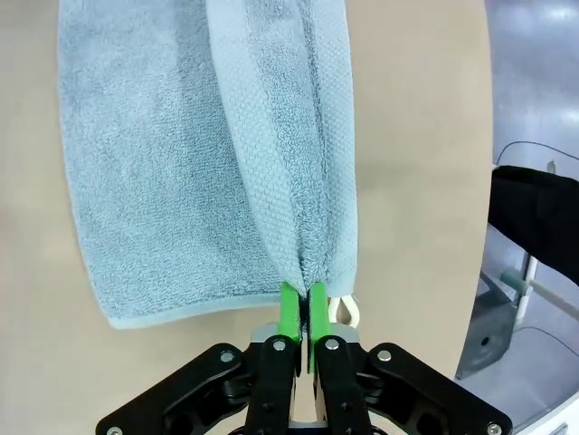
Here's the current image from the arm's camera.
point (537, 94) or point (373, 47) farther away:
point (537, 94)
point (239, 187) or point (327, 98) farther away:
point (239, 187)
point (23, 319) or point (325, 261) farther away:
point (23, 319)
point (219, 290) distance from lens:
18.7 cm
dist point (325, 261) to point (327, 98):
7.7 cm
